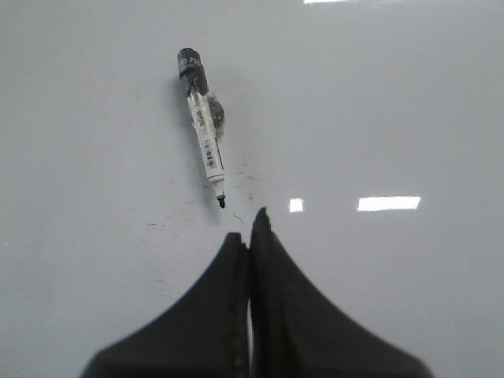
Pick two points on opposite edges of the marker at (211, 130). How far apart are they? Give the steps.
Actual span ~ 11.4 cm
Opposite edges: (188, 48), (224, 176)
Span in pixels = sqrt((224 - 188)**2 + (176 - 48)**2) = 133 px
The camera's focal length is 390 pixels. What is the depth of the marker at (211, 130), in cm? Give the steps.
Depth = focal length * actual span / span in pixels = 390 * 11.4 / 133 = 33.4 cm
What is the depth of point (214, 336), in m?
0.064
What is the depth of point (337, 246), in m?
0.327
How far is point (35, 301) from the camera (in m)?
0.324
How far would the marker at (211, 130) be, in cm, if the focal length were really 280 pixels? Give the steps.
Depth = focal length * actual span / span in pixels = 280 * 11.4 / 133 = 24.0 cm
